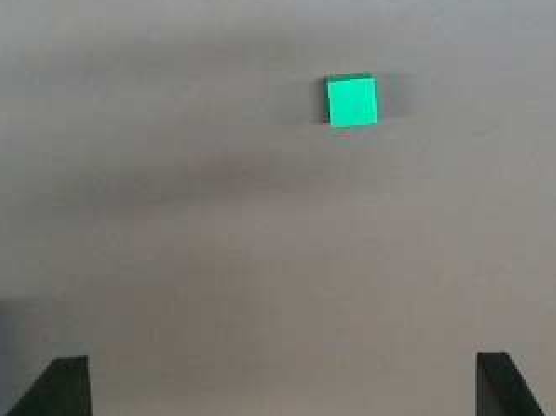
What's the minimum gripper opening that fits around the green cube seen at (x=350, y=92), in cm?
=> 3.6cm
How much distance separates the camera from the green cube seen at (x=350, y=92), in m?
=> 0.499m
